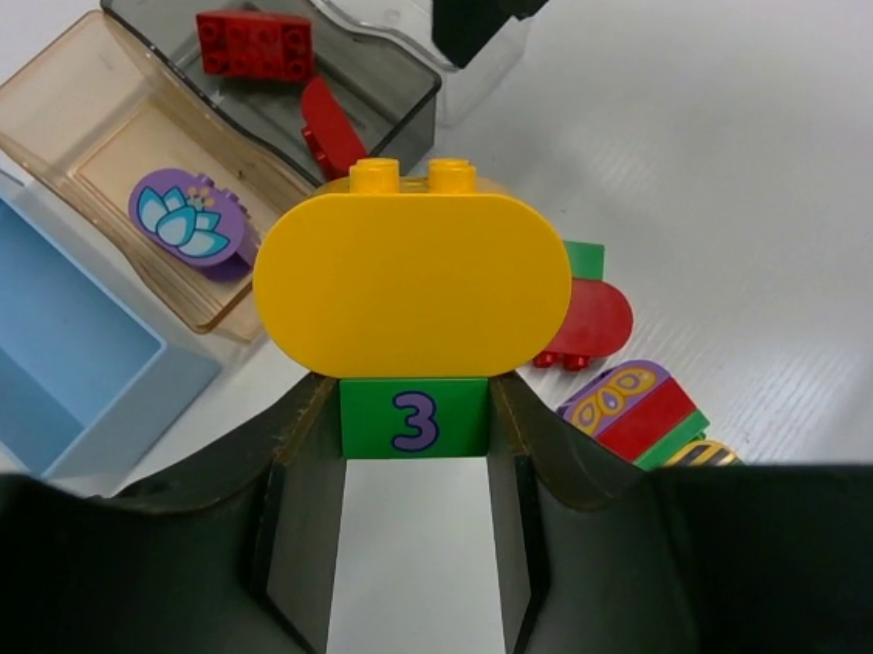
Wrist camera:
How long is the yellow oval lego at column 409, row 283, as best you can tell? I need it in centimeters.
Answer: 6.1
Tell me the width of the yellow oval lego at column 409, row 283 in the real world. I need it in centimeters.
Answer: 4.0
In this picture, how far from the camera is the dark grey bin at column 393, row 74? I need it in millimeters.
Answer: 327
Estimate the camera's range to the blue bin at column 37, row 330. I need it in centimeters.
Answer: 32.0
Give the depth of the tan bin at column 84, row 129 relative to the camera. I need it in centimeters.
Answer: 34.0
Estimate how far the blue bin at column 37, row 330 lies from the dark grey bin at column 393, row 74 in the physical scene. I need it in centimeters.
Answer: 23.4
